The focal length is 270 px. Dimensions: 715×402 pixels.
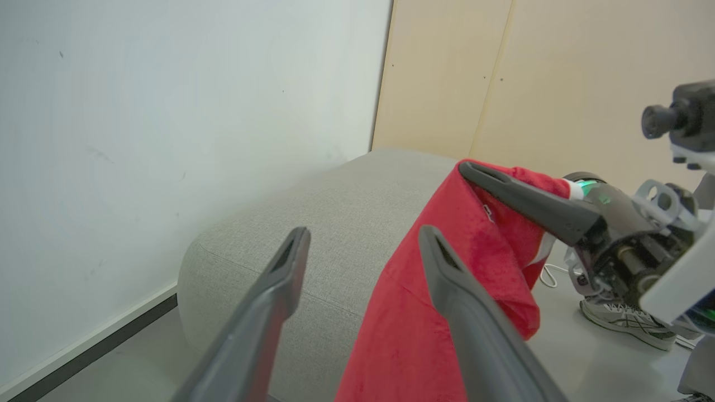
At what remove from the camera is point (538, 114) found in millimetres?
1371

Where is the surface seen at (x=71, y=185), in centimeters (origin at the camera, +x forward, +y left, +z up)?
(44.9, 50.2, 4.9)

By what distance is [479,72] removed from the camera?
1394mm

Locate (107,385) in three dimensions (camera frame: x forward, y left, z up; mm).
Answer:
(519, 512, -351)

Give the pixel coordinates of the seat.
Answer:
(312,223)

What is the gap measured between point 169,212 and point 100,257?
0.529ft

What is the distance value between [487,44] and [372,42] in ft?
1.887

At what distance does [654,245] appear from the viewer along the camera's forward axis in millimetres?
141

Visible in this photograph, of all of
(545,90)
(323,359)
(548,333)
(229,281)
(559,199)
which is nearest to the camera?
(559,199)

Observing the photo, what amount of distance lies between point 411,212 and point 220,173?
0.533 metres

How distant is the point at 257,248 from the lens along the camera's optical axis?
448 millimetres

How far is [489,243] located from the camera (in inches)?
6.87

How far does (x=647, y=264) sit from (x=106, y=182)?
0.738 metres

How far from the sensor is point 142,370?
22.01 inches

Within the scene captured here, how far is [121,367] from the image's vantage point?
0.556 meters

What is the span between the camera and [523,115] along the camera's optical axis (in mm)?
1399

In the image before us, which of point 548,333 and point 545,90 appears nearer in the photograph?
point 548,333

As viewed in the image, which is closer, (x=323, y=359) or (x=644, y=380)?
(x=323, y=359)
